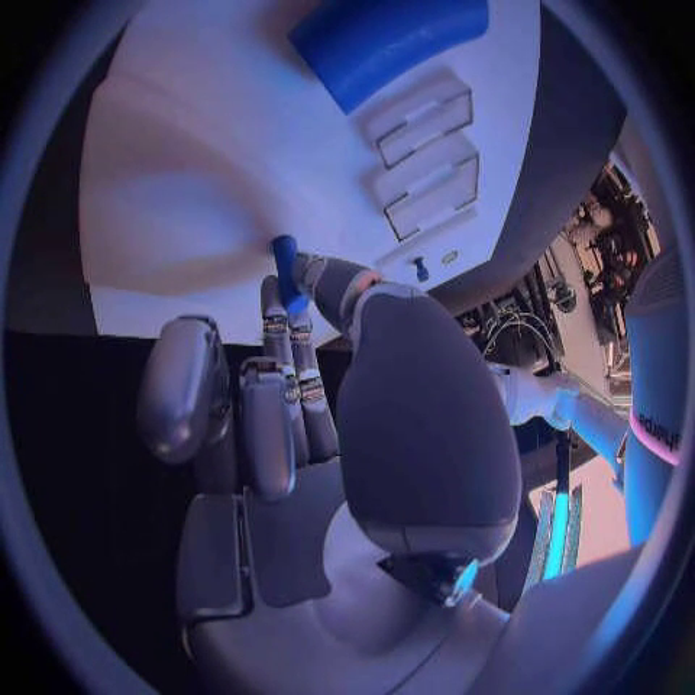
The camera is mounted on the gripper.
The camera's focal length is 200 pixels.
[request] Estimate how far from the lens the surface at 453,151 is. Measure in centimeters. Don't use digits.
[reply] Eight centimetres.
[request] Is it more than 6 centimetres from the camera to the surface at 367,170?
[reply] Yes.
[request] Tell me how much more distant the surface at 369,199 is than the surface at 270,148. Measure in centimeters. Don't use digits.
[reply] Five centimetres.
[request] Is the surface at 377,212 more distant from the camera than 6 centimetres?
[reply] Yes.
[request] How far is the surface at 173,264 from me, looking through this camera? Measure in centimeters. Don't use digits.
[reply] Ten centimetres.
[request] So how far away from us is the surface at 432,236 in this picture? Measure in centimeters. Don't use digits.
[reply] Seventeen centimetres.
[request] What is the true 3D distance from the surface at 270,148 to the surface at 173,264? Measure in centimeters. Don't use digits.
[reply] Nine centimetres.
